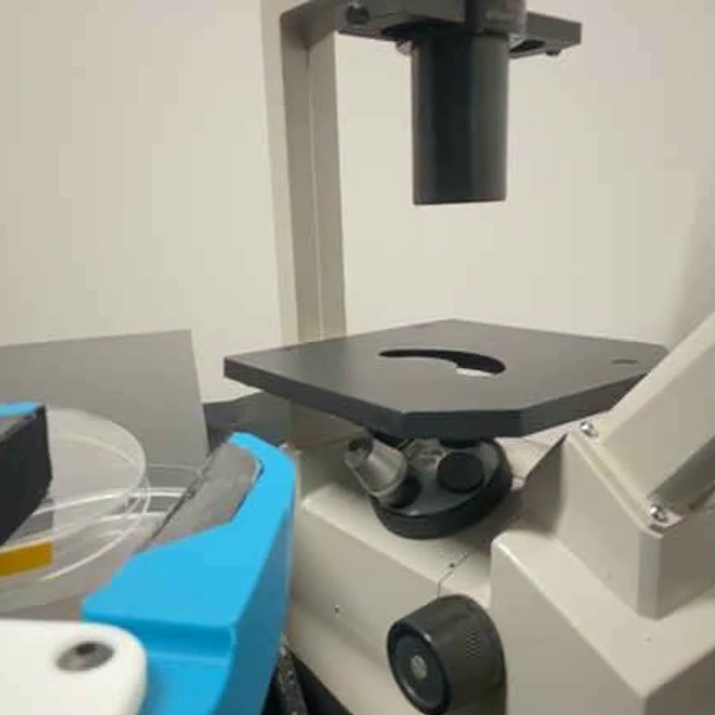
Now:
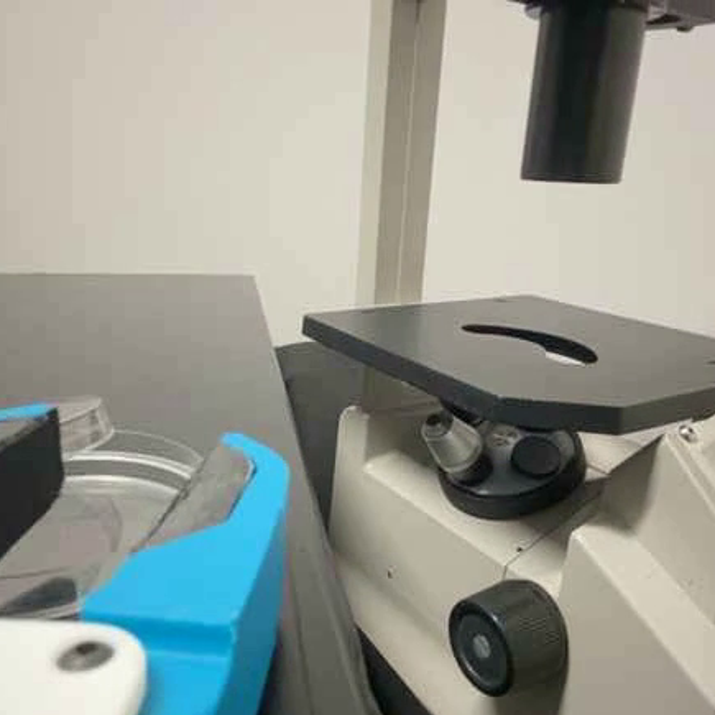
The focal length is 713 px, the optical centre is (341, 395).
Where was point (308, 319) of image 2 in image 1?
[227, 361]
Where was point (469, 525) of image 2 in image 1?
[404, 547]
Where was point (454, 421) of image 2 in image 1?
[376, 445]
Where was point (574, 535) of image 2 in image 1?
[495, 542]
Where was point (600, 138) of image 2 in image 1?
[480, 160]
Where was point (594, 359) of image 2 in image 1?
[502, 369]
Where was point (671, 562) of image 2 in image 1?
[590, 558]
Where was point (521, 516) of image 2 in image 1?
[452, 533]
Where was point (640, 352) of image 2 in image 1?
[547, 359]
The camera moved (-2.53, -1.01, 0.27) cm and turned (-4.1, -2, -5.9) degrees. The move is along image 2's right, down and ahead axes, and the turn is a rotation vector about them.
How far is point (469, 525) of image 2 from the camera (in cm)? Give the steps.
Match in image 1: (404, 547)
Lens distortion: small
With the camera's turn undone = (404, 547) rotated by (4.1, 2, 5.9) degrees = (415, 502)
Shift in x = 415 - 469 = -54 px
Pixels from centre = 415 - 341 = 74 px
Depth = (focal length * move right - pixels from centre * move ahead) / shift = (713 * (-2.53) - 74 * 0.27) / (-54) = (-1803.89 - 19.98) / (-54) = -1823.87 / (-54) = 33.8 cm
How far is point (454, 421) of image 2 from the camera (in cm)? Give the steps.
Match in image 1: (376, 445)
Lens distortion: small
With the camera's turn undone = (376, 445) rotated by (4.1, 2, 5.9) degrees = (398, 399)
Shift in x = 398 - 454 = -56 px
Pixels from centre = 398 - 341 = 57 px
Depth = (focal length * move right - pixels from centre * move ahead) / shift = (713 * (-2.53) - 57 * 0.27) / (-56) = (-1803.89 - 15.39) / (-56) = -1819.28 / (-56) = 32.5 cm
